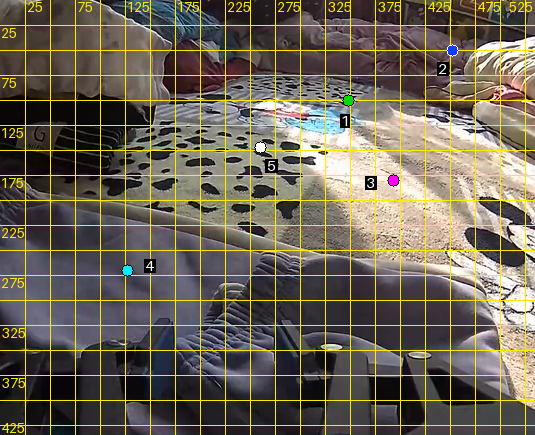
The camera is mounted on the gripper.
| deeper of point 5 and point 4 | point 5 |
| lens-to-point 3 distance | 0.458 m |
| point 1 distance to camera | 0.844 m |
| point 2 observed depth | 1.188 m |
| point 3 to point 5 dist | 0.171 m |
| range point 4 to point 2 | 1.329 m |
